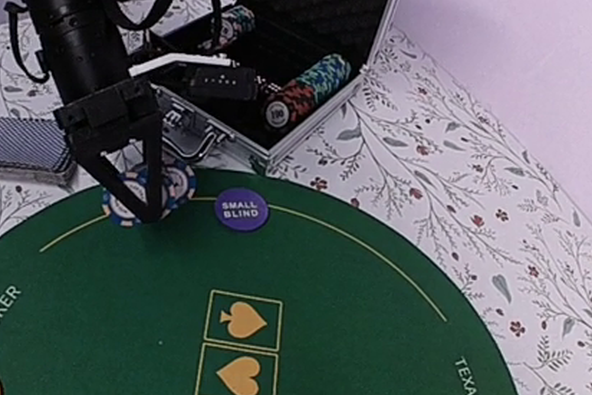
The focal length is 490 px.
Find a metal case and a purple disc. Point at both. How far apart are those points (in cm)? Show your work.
Metal case: at (187, 118), depth ≈ 45.9 cm
Purple disc: at (242, 208), depth ≈ 42.2 cm
Difference in the image plane ≈ 10.5 cm
Depth difference = 45.9 - 42.2 = 3.7 cm
Total distance = sqrt(difference in the image plane^2 + depth difference^2) = sqrt(10.5^2 + 3.7^2) = 11.1 cm
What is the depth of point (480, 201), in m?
0.508
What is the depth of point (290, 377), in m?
0.341
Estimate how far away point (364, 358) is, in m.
0.362
